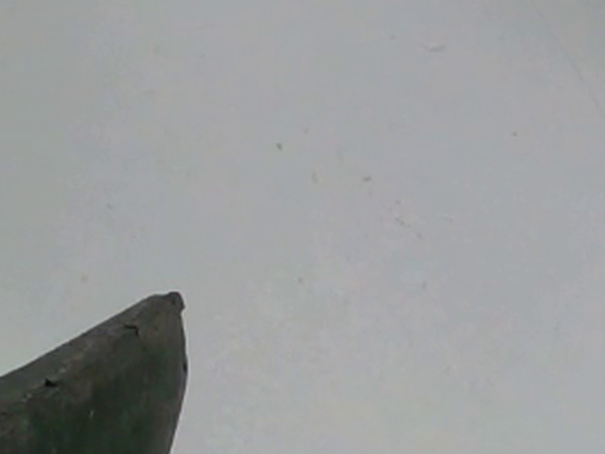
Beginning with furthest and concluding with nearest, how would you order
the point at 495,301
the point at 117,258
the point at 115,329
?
the point at 495,301 > the point at 117,258 > the point at 115,329

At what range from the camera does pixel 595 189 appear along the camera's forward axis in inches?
16.67

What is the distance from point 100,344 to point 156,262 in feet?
0.729

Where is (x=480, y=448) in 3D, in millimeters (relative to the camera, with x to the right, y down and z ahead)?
(72, 89, 370)

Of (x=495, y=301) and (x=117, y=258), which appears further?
(x=495, y=301)

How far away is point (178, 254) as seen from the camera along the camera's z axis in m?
0.345

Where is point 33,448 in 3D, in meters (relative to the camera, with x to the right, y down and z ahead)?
(-0.027, 0.023, 0.102)

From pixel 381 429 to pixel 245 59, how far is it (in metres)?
0.153

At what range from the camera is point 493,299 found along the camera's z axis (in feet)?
1.275

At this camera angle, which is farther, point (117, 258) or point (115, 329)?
point (117, 258)

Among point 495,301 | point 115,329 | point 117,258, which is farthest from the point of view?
point 495,301

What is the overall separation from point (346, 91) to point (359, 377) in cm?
11.6

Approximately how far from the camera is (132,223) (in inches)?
13.46

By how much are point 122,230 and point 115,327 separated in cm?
21.5

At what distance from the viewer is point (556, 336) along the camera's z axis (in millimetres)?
396

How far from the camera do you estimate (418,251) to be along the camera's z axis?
0.381m

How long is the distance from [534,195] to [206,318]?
0.159 meters

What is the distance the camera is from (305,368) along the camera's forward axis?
1.156 ft

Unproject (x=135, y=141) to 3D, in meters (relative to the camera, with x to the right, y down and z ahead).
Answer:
(-0.058, -0.031, 0.349)

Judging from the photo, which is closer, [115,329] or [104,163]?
[115,329]

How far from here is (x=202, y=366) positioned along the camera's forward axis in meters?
0.339

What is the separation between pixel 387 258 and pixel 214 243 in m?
0.070

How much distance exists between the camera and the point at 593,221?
1.371 ft
